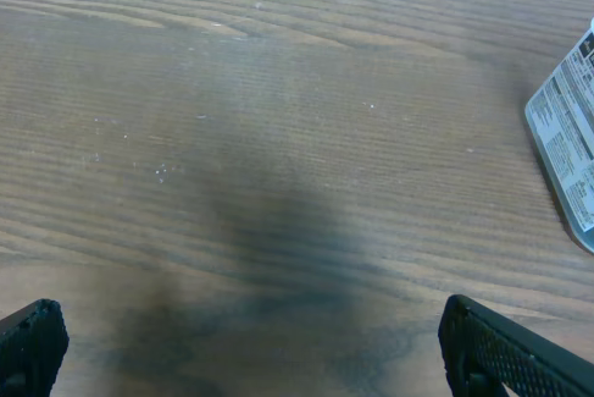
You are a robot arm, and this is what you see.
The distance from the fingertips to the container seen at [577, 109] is 223 mm.
